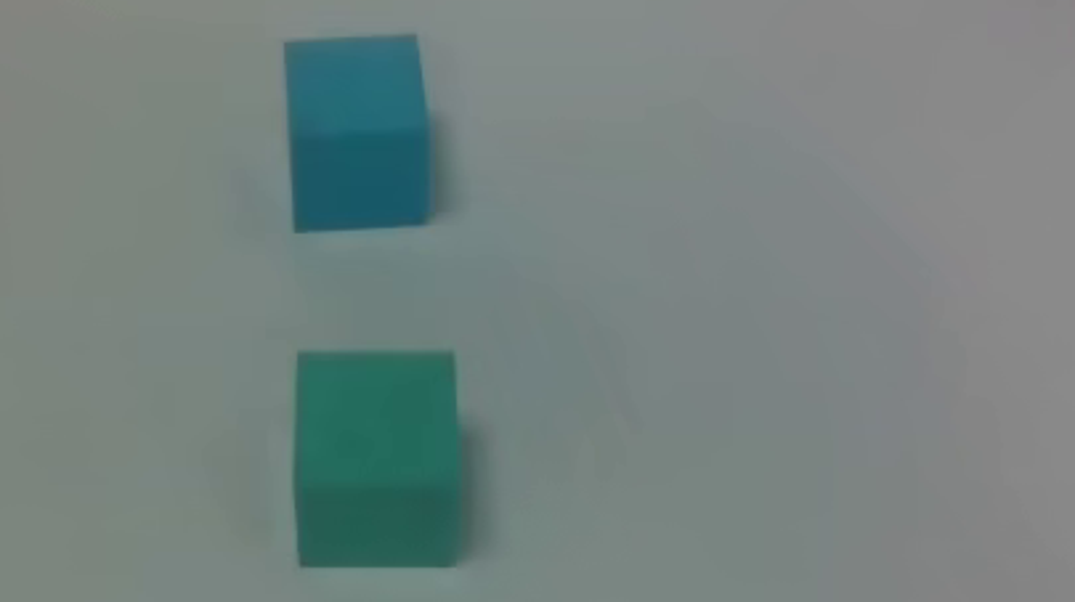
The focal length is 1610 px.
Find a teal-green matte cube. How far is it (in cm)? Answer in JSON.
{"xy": [378, 454], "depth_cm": 39.0}
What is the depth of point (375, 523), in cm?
39.9
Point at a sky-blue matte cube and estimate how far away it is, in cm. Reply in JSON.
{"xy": [354, 133], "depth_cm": 45.6}
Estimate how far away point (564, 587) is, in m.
0.409
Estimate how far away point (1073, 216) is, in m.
0.490
